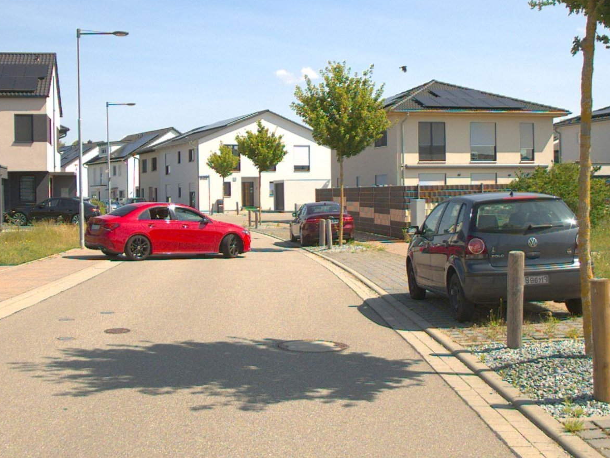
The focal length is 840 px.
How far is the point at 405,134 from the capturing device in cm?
4639

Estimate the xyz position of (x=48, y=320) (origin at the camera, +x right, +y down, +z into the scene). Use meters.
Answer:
(-3.13, 1.07, 10.16)

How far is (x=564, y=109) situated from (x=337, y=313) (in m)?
41.3

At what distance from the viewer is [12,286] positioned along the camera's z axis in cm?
1394

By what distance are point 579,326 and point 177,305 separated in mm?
5470

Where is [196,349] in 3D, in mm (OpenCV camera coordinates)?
(-1085, 1141, 8335)

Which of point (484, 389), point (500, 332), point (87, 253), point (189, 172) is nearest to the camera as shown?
point (484, 389)

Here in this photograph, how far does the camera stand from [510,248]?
972 centimetres

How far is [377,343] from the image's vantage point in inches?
349

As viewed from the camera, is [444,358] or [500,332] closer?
[444,358]

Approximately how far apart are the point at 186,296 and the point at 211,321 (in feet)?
9.26

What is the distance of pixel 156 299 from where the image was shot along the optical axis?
41.0 feet

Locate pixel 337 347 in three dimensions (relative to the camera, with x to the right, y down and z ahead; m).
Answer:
(0.33, 1.15, 8.60)

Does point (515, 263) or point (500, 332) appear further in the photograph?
point (500, 332)

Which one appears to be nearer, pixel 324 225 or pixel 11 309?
pixel 11 309

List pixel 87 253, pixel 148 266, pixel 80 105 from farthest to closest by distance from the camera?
pixel 80 105 > pixel 87 253 > pixel 148 266

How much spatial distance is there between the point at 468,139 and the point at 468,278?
3890 centimetres

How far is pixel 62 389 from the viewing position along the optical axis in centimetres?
660

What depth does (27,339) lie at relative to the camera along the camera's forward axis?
28.6ft

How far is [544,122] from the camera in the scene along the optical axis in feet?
162

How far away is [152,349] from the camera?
8.25m

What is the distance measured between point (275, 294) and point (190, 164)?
199 feet

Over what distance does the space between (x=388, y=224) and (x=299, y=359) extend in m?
24.0
